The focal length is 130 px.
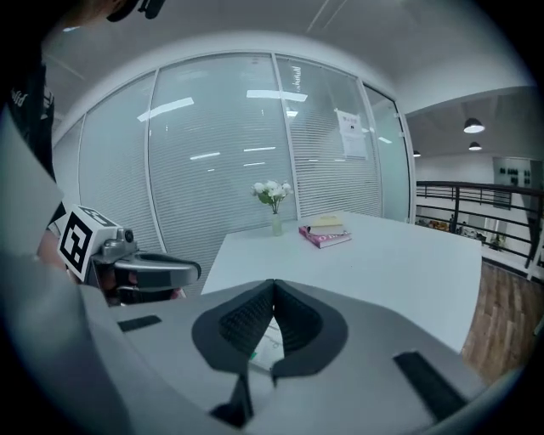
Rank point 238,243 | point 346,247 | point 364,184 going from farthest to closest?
point 364,184
point 238,243
point 346,247

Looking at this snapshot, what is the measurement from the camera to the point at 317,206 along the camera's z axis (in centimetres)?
106.3

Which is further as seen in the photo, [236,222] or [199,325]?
[236,222]

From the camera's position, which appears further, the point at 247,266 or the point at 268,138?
the point at 268,138

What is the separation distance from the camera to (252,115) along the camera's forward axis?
830mm

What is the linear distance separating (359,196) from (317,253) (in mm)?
1078

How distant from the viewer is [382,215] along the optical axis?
51.50 inches

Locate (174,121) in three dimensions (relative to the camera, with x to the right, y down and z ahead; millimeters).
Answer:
(-764, -739, 696)

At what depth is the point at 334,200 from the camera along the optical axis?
3.602 ft

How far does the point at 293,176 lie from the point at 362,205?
0.84 metres

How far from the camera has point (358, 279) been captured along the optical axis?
11.26 inches

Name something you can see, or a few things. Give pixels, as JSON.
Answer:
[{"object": "pack", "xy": [264, 344]}]

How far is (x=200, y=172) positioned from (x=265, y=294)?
3.218ft

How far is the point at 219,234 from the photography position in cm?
91.9

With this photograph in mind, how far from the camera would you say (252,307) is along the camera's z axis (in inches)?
2.81

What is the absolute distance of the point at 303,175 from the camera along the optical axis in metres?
0.99

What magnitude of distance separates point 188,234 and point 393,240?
123.3cm

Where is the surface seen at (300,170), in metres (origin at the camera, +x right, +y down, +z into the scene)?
(0.208, -0.382, 0.977)
